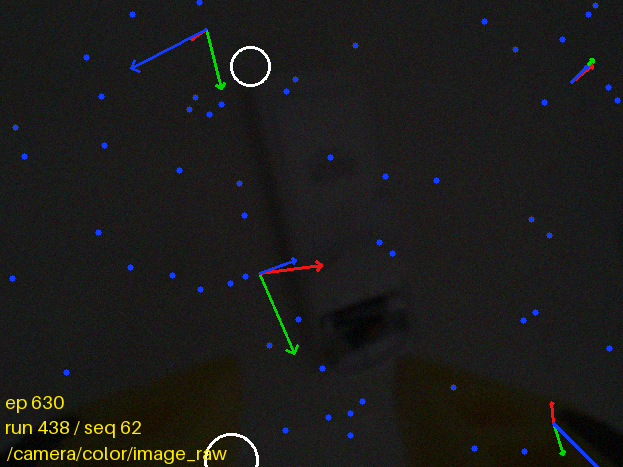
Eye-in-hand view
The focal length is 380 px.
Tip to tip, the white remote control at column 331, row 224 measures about 6 inches.
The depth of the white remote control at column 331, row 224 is 7 inches.
